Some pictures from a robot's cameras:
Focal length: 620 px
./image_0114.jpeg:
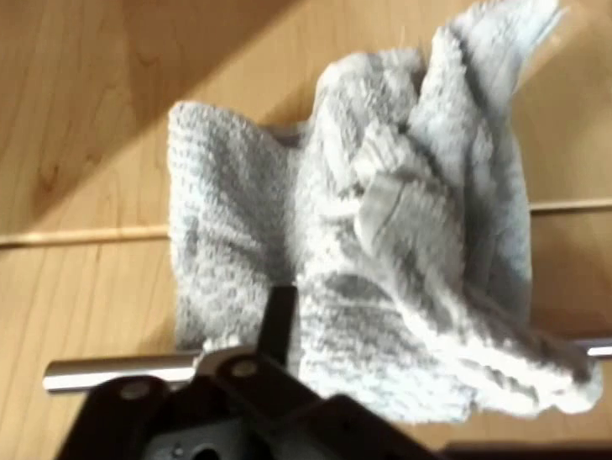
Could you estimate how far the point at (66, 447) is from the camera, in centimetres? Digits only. 9.6
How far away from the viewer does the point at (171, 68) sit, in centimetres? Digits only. 34.9
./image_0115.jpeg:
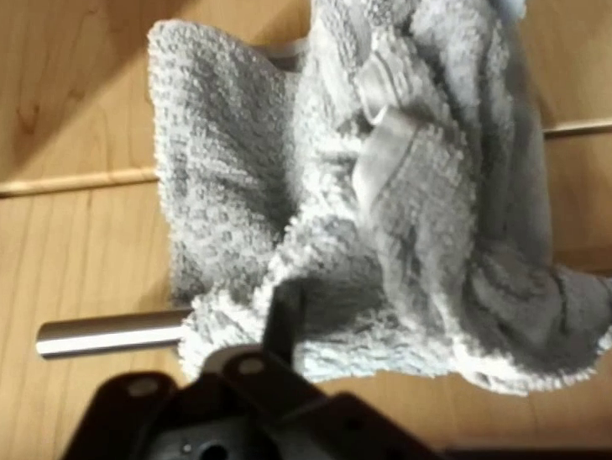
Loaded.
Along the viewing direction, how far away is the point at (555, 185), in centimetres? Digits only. 22.8
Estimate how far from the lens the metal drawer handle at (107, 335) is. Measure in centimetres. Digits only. 19.3
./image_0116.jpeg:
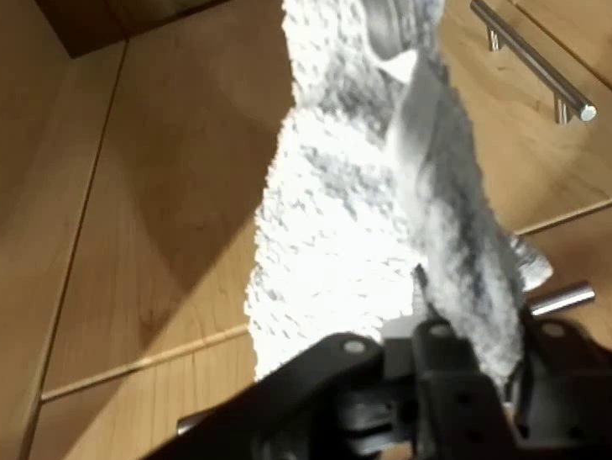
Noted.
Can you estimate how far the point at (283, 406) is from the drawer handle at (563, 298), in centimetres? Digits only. 24.4
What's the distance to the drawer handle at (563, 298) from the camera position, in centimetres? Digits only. 30.5
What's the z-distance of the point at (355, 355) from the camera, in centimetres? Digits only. 11.7
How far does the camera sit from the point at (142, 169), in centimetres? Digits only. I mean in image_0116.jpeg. 57.6
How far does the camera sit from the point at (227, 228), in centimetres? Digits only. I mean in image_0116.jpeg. 46.4
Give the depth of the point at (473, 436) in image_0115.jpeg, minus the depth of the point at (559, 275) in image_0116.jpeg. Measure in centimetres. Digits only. -13.6
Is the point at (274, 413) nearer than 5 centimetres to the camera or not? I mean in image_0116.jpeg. no
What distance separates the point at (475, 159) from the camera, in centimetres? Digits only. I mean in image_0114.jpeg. 22.1
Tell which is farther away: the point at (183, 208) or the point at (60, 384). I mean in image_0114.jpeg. point at (183, 208)
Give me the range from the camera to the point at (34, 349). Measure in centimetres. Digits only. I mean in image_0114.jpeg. 25.5
